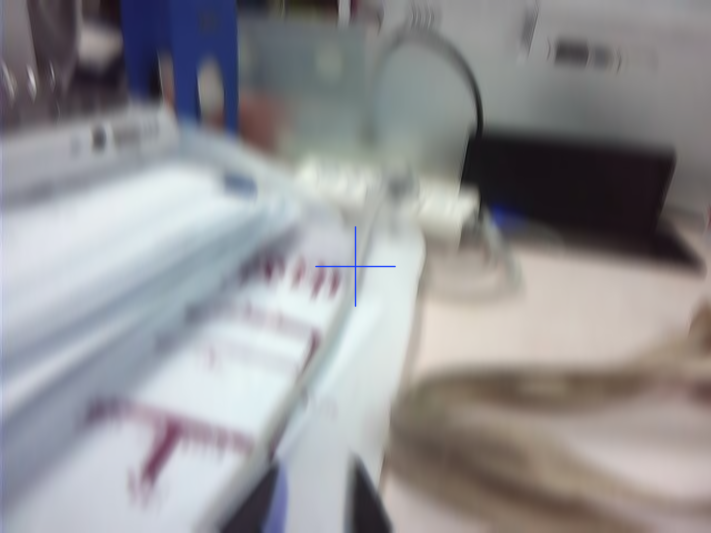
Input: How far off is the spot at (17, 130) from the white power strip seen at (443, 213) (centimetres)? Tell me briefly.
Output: Roughly 33.4 cm.
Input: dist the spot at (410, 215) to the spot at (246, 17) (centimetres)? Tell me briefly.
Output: roughly 32.7 cm
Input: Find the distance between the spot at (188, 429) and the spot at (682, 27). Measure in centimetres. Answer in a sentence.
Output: They're about 74.3 cm apart.
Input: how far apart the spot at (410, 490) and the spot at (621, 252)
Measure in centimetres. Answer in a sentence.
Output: It comes to 38.4 cm.
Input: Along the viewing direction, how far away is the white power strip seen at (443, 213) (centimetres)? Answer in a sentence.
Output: It's 47.0 cm away.
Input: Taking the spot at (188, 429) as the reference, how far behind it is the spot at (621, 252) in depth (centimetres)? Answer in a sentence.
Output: That's about 27.9 cm.
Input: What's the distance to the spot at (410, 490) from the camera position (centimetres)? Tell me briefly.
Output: Roughly 26.1 cm from the viewpoint.
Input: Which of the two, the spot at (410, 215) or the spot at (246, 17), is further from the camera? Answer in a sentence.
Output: My answer is the spot at (246, 17).
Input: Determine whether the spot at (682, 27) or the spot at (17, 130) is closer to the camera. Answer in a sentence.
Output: The closer one is the spot at (17, 130).
